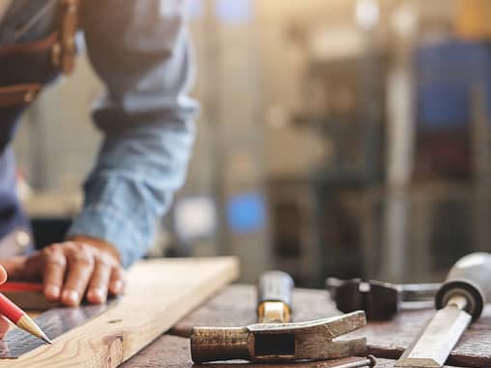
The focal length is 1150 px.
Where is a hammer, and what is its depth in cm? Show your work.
Pixel: (278, 331)
Endpoints: (191, 337), (366, 321)
Span in the image = √((366 - 191)² + (337 - 321)²) = 176 px
True span ≈ 11.2 cm
Distance = focal length × true span / span in the image = 1150 × 11.2 / 176 = 73.2 cm
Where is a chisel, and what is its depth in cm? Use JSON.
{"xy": [455, 309], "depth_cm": 83.5}
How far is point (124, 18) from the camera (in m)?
1.046
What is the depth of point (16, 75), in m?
0.984
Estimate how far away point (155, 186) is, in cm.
104.7
